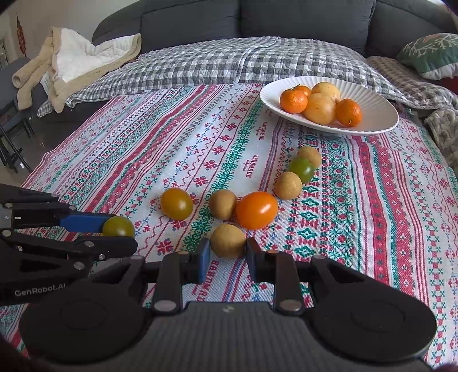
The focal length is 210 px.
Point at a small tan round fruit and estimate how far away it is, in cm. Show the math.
Pixel: (228, 239)
Opposite edges: (225, 257), (230, 224)
Span in pixels = sqrt((230 - 225)^2 + (257 - 224)^2) = 33 px
Real span: about 2.3 cm
Depth = focal length * real span / span in pixels = 210 * 2.3 / 33 = 14.6 cm
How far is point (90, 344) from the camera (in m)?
0.034
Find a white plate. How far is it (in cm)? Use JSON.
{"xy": [380, 118], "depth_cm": 23.2}
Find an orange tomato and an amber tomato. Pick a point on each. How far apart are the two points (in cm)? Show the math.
Orange tomato: at (256, 209), depth: about 16.7 cm
Amber tomato: at (175, 200), depth: about 18.6 cm
Offset in the image plane: about 6.9 cm
Depth offset = 18.6 - 16.7 = 1.9 cm
Distance = sqrt(offset in the image plane^2 + depth offset^2) = sqrt(6.9^2 + 1.9^2) = 7.2 cm
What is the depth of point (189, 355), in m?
0.038
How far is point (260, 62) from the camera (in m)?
0.399
